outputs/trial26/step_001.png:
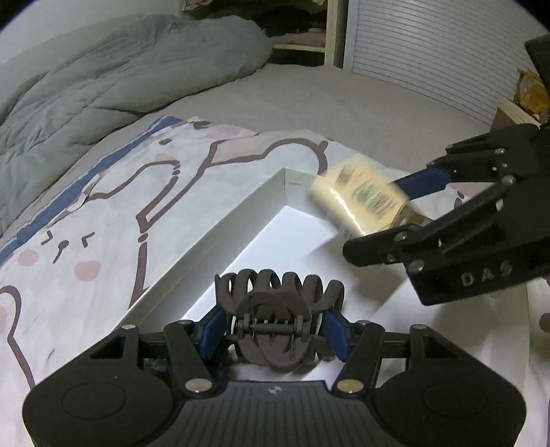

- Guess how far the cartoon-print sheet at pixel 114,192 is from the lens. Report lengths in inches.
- around 12.2 inches
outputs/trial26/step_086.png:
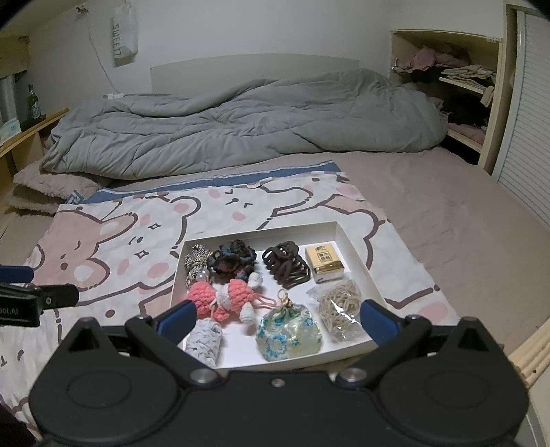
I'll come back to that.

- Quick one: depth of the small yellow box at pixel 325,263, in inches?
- around 17.6 inches
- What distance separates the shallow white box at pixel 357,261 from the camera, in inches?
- around 17.1 inches
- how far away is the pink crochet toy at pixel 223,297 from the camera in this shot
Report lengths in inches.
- around 14.7 inches
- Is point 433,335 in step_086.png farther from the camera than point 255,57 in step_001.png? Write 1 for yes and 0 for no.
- 0
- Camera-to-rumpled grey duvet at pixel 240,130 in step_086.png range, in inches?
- around 34.9 inches
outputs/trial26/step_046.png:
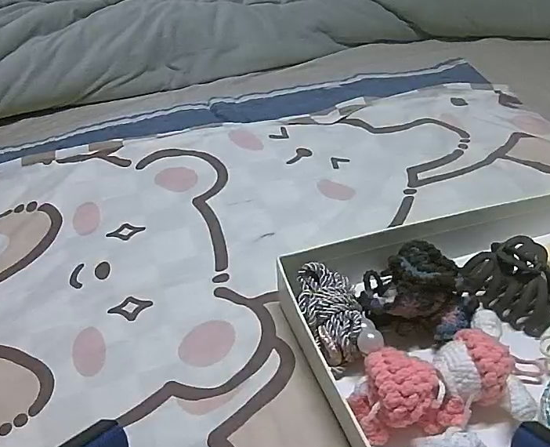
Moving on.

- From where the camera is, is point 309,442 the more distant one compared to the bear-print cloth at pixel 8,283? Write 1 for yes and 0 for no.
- 0
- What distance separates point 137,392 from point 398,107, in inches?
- around 19.6 inches
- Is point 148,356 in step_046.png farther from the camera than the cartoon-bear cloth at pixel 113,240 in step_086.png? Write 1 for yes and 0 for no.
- 0
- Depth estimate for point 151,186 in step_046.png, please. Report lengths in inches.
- around 23.7 inches
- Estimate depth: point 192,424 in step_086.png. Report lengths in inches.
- around 1.5 inches
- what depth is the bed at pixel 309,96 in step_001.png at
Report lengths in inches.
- around 23.0 inches
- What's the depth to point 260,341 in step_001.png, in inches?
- around 5.1 inches
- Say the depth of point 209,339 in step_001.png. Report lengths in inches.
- around 4.2 inches
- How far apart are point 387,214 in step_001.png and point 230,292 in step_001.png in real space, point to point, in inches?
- around 4.2 inches
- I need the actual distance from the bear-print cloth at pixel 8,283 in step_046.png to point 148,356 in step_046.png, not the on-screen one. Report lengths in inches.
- around 6.6 inches
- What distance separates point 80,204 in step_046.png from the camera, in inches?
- around 22.7 inches
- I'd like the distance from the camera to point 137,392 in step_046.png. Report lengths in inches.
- around 15.9 inches
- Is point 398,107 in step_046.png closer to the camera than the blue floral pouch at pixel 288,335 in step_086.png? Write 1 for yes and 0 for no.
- 0
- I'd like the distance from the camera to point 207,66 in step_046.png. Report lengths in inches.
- around 33.0 inches
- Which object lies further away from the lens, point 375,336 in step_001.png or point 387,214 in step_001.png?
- point 387,214 in step_001.png
